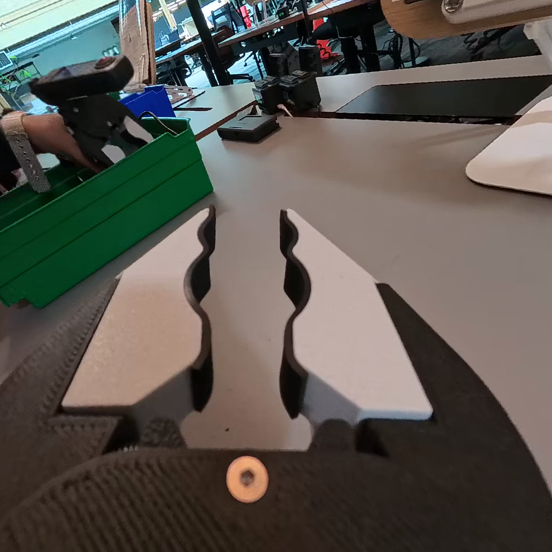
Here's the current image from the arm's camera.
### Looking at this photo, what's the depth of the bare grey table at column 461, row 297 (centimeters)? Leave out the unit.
22.4

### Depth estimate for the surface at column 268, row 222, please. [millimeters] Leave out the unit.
362

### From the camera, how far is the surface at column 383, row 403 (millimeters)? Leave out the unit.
69

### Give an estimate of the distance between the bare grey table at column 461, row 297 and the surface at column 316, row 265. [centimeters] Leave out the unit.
16.0

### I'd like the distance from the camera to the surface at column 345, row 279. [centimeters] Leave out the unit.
9.6

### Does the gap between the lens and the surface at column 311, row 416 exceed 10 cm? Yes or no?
no

